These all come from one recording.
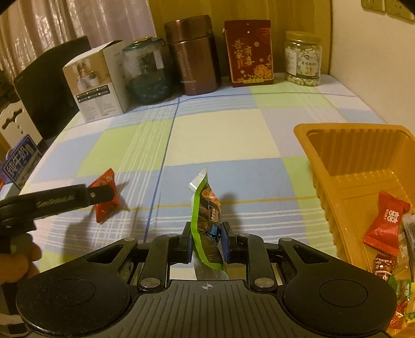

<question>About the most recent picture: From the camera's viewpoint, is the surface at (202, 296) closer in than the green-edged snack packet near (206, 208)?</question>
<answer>Yes</answer>
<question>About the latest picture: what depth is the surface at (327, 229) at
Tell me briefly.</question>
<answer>About 17.4 centimeters from the camera.</answer>
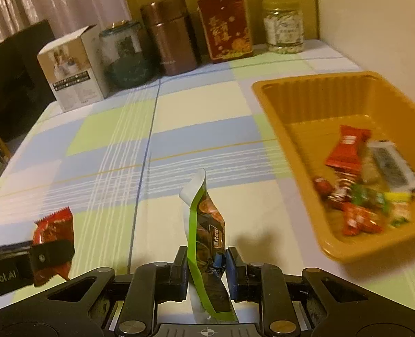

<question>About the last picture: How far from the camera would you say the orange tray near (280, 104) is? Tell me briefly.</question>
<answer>About 35.0 centimeters.</answer>
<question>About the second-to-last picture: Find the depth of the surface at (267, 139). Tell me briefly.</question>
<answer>Estimated at 28.5 centimeters.</answer>
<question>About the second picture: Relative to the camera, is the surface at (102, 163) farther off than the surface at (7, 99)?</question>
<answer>No</answer>
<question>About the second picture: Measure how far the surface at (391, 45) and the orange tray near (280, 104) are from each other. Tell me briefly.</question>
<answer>Around 28.0 centimeters.</answer>
